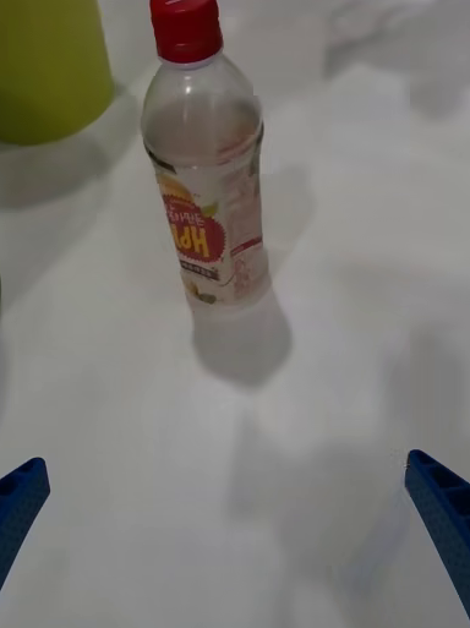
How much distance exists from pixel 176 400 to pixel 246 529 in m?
0.098

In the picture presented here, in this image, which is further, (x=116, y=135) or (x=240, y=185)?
(x=116, y=135)

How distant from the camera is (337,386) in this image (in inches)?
13.12

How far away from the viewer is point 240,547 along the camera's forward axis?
28.1cm

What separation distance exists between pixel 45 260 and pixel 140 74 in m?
0.277

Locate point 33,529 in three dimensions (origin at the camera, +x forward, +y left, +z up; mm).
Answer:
(295, 127, -136)

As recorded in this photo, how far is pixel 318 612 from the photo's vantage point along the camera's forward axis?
0.852 feet

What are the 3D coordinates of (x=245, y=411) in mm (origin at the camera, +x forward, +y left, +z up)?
(328, -7, -67)

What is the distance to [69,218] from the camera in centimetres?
44.3

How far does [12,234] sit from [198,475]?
28.4 centimetres

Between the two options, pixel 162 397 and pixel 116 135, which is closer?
pixel 162 397

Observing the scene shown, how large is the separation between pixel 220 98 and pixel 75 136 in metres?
0.320

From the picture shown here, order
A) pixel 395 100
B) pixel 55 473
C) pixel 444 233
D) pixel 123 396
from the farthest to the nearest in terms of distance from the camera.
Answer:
pixel 395 100
pixel 444 233
pixel 123 396
pixel 55 473

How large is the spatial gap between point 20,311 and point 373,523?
0.308m

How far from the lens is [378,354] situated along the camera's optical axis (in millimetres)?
344

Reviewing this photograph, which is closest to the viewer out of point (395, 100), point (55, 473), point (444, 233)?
point (55, 473)

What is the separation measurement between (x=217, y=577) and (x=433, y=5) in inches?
26.23

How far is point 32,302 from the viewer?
15.52 inches

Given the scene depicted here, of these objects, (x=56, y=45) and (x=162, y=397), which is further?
(x=56, y=45)

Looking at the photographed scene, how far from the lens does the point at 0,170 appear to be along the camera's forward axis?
489 millimetres

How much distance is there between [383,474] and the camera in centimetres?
29.8

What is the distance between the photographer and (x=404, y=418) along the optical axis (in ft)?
1.039

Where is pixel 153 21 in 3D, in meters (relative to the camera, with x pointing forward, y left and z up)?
(0.220, 0.037, 0.132)
